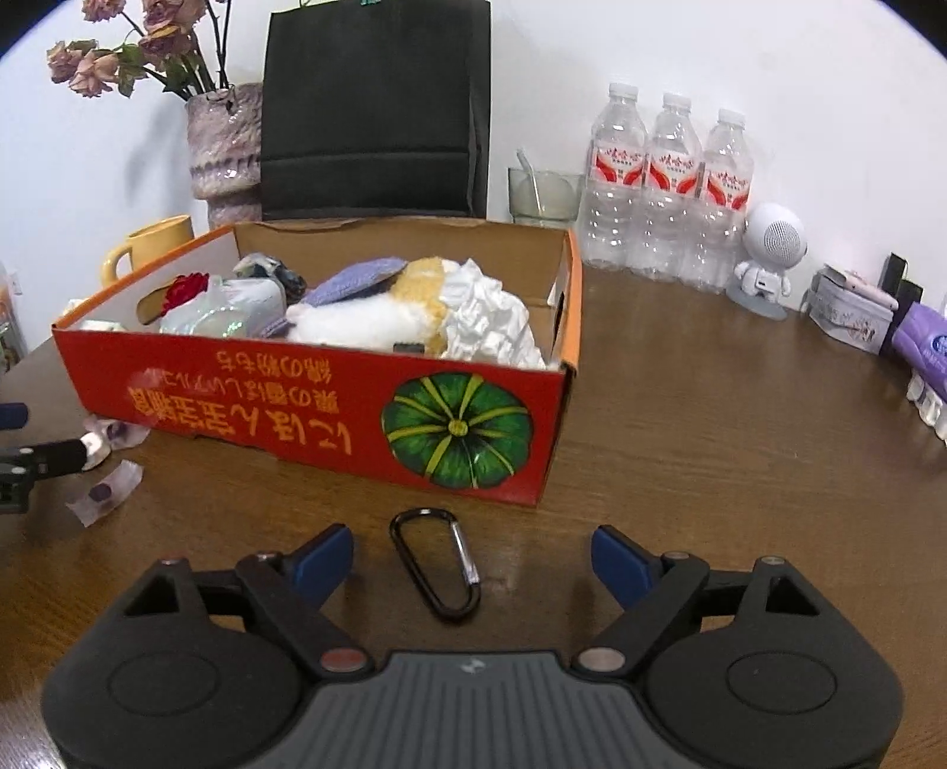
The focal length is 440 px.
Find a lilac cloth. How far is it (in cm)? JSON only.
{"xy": [360, 278], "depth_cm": 24.4}
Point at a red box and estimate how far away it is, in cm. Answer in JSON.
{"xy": [307, 404], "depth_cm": 17.8}
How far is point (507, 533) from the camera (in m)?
0.185
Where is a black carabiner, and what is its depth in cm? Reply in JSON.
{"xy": [448, 612], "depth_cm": 15.2}
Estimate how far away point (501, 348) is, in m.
0.214
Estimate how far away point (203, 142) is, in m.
0.390
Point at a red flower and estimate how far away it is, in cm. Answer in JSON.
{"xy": [185, 287], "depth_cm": 28.7}
